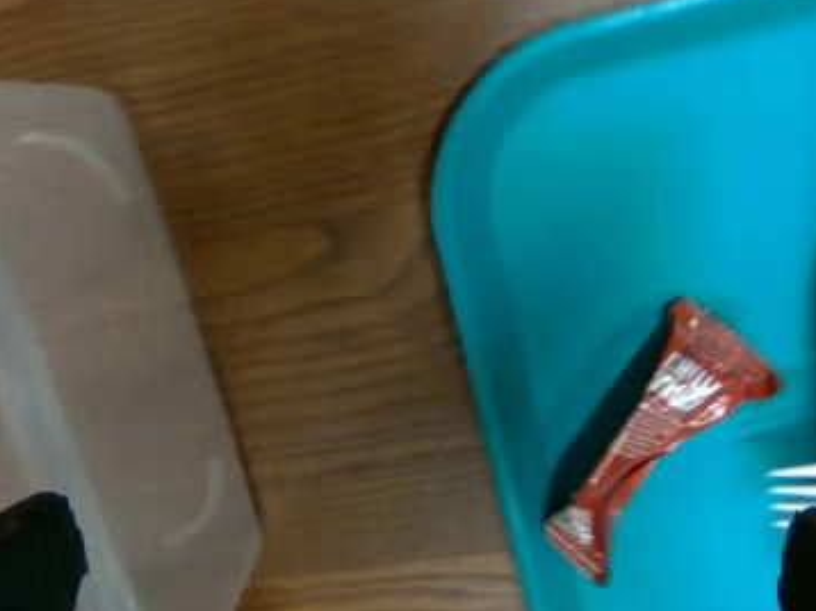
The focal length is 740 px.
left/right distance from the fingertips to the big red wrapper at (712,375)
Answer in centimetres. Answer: 7.8 to the right
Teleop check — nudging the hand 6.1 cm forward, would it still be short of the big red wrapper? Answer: Yes
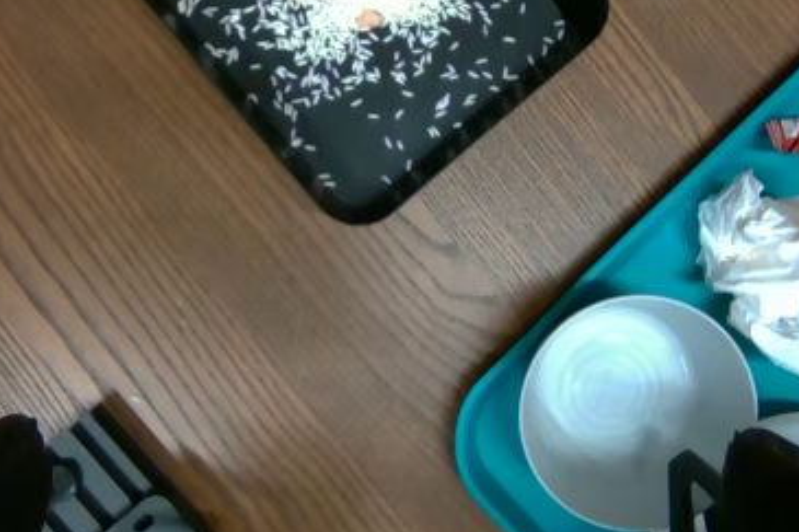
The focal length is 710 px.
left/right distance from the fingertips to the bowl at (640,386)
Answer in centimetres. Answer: 14.2 to the right
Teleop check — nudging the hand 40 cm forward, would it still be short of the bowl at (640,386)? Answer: No
